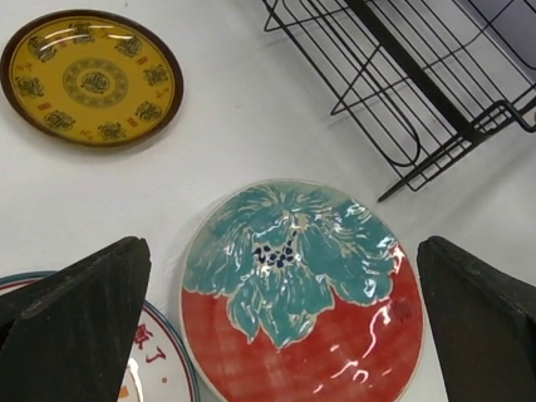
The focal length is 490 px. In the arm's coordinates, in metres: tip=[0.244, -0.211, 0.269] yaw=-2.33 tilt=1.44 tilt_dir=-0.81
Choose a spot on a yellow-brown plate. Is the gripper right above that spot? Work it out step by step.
Yellow-brown plate: at (88, 76)
Going straight down, the gripper lands at: (172, 379)
Error right in the picture ≈ -0.107 m
Error up in the picture ≈ 0.251 m
Picture right, in the arm's axes = (cos(yaw), sin(yaw)) = (cos(-2.33), sin(-2.33)) = (-0.688, -0.725)
Picture up, in the arm's axes = (-sin(yaw), cos(yaw)) = (0.725, -0.688)
Move = error right × picture right + error up × picture up = -0.107 × (-0.688, -0.725) + 0.251 × (0.725, -0.688) = (0.256, -0.095) m
New position = tip + move = (0.244, -0.211) + (0.256, -0.095) = (0.500, -0.306) m
Distance to move = √(0.256² + (-0.095)²) = 0.273 m
Lined up (within 0.02 m)? 0.273 ≥ 0.02, so no
